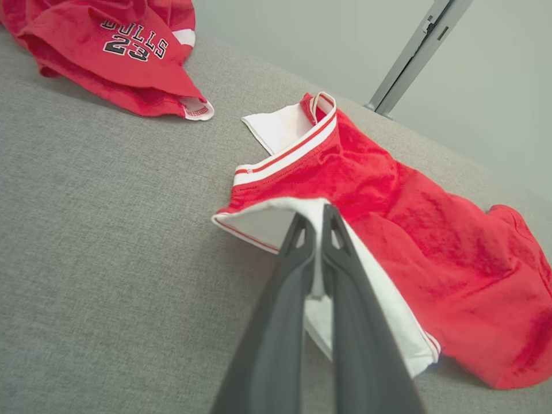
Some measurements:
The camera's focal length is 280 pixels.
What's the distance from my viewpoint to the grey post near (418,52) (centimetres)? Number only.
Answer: 68.3
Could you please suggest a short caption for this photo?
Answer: Robot gripper handling a red garment
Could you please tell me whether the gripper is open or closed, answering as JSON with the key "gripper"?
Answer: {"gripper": "closed"}
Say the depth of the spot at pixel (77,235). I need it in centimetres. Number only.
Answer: 18.9
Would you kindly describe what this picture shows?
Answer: A dark gripper is pinching the white edge of a red and white garment on a grey surface, with another red piece of clothing at the upper left and a pale wall behind.
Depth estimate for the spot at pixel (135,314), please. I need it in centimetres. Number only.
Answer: 17.7
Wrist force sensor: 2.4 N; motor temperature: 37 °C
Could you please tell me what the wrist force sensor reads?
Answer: The wrist force sensor reads 2.4 N.
